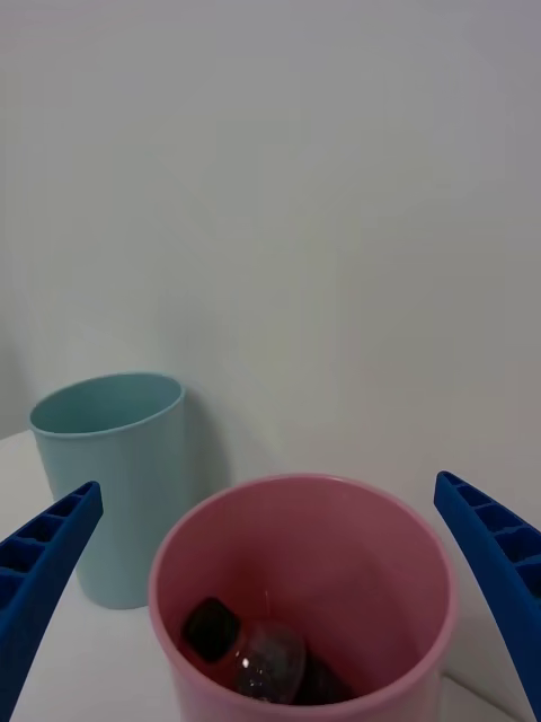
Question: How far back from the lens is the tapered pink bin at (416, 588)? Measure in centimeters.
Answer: 27.4 cm.

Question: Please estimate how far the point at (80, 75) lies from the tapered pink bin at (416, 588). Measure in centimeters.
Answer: 62.5 cm.

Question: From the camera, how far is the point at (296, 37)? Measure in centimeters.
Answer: 33.5 cm.

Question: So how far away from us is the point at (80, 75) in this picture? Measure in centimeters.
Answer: 51.9 cm.

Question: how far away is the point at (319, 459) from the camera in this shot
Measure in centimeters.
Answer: 44.0 cm.

